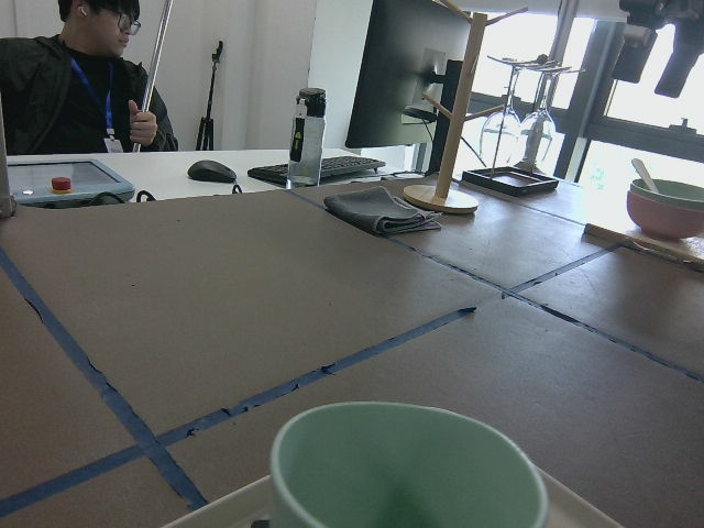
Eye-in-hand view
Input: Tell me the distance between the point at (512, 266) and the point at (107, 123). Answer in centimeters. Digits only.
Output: 137
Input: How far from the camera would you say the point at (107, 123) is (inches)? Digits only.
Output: 60
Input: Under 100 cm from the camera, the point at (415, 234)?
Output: Yes.
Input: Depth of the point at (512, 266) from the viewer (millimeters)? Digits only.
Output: 632
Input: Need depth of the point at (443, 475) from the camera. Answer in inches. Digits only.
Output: 7
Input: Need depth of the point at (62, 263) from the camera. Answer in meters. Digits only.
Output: 0.46
